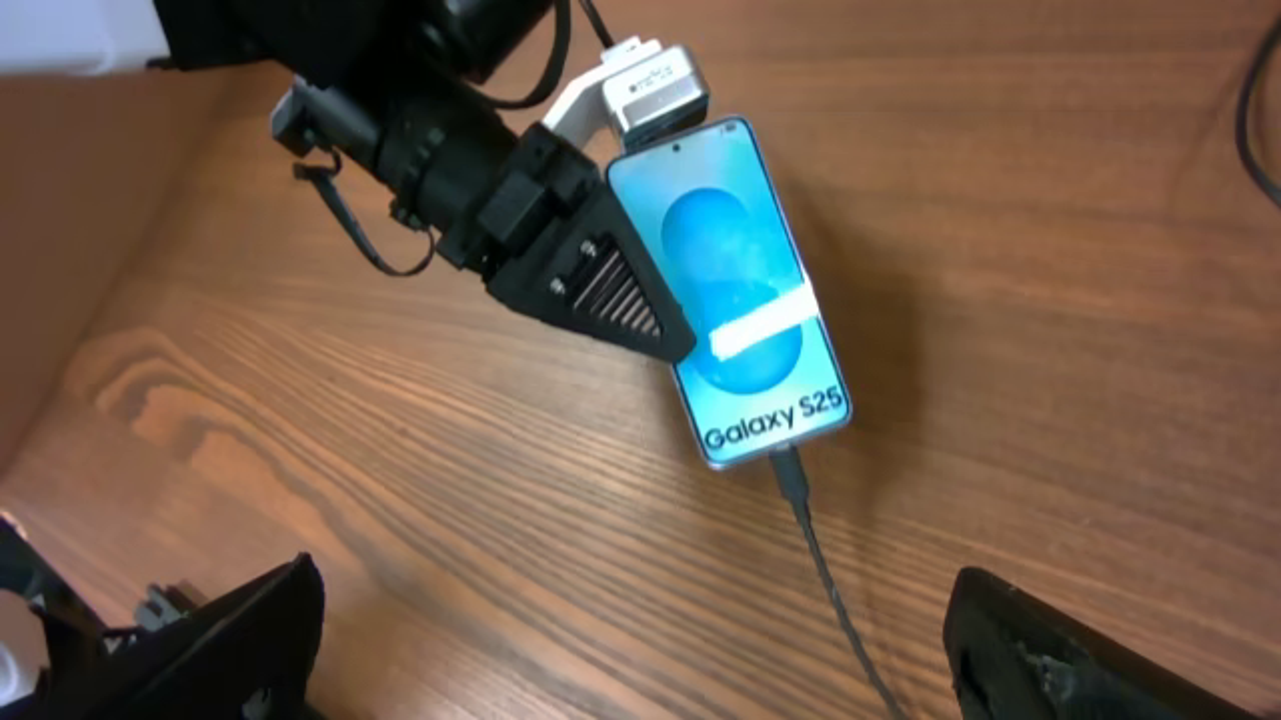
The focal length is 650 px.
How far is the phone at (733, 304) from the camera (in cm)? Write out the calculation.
True span ≈ 13.9 cm
Opposite edges: (676, 136), (781, 444)
Span in pixels = √((781 - 676)² + (444 - 136)²) = 325 px
Distance = focal length · true span / span in pixels = 650 · 13.9 / 325 = 27.8 cm
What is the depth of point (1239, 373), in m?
0.268
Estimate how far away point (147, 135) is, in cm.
75.0
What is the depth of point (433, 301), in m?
0.502
